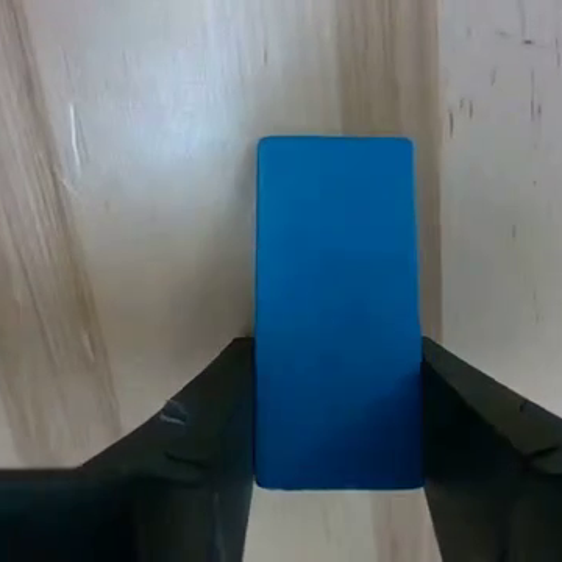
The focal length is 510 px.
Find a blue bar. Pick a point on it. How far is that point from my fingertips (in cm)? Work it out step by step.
Where the fingertips would meet: at (343, 365), depth: about 10.9 cm
Blue bar: at (336, 308), depth: about 9.1 cm
Ahead = object depth - fingertip depth = 9.1 - 10.9 = -1.8 cm
Right of the fingertips: about -0.3 cm
Down from the fingertips: about -1.3 cm
Total distance = sqrt(ahead^2 + right^2 + down^2) = sqrt((-1.8)^2 + (-0.3)^2 + (-1.3)^2) = 2.2 cm
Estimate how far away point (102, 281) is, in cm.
10.2
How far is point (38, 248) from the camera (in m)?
0.099
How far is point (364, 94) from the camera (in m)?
0.094
